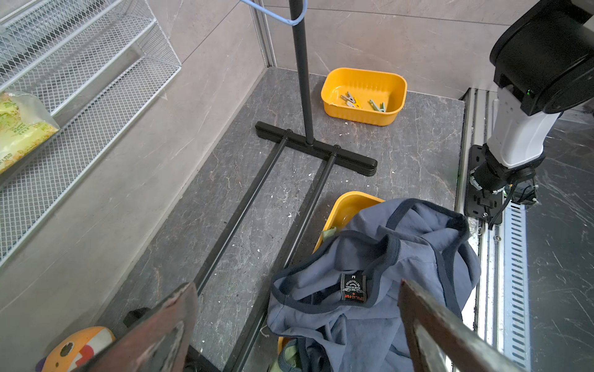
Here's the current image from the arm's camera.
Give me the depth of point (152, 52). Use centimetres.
42.2 centimetres.
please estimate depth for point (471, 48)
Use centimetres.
59.2 centimetres.
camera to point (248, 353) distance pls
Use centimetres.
41.0 centimetres.
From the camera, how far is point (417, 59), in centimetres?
67.2 centimetres.
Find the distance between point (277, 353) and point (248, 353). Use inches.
2.3 inches.
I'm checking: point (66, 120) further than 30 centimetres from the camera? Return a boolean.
True
